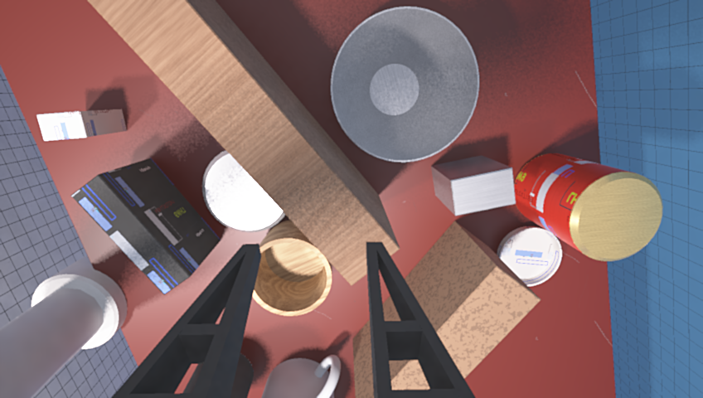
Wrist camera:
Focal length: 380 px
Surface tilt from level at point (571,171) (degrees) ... 90
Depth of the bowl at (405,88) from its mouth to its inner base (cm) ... 6.4
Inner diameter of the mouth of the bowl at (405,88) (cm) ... 11.9
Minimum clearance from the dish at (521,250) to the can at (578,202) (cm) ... 0.5
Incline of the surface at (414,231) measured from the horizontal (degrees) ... 0
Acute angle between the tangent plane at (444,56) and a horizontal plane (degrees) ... 61
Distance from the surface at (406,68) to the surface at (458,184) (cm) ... 12.7
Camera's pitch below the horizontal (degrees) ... 75
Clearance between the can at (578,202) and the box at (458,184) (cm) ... 2.9
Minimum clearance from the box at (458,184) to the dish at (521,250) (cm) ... 5.9
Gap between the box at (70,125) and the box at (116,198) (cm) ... 3.3
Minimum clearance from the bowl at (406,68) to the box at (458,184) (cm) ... 2.5
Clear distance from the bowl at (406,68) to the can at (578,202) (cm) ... 9.5
